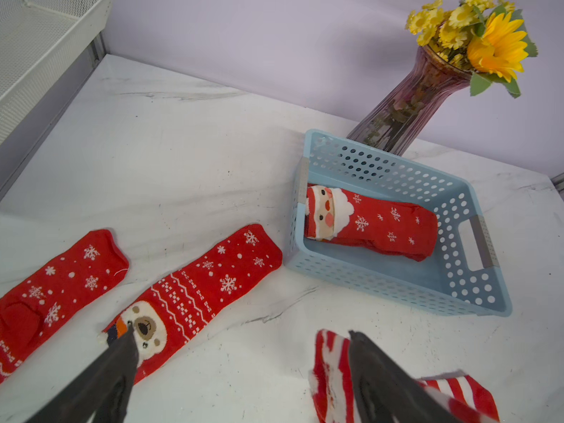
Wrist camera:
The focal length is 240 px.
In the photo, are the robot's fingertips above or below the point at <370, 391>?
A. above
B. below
A. above
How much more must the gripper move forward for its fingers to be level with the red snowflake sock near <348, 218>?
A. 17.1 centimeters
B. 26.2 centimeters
B. 26.2 centimeters
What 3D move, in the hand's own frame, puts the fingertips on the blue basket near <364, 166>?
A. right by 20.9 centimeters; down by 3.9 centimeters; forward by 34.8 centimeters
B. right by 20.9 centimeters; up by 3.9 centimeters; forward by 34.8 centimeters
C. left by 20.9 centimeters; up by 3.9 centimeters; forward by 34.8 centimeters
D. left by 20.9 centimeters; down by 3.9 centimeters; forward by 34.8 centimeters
A. right by 20.9 centimeters; down by 3.9 centimeters; forward by 34.8 centimeters
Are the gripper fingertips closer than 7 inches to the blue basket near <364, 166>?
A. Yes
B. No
B. No
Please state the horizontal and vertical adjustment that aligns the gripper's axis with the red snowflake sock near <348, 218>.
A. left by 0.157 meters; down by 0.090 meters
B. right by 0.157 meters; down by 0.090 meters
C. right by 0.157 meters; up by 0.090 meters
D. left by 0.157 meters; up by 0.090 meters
B. right by 0.157 meters; down by 0.090 meters
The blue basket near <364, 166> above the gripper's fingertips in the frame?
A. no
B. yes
B. yes
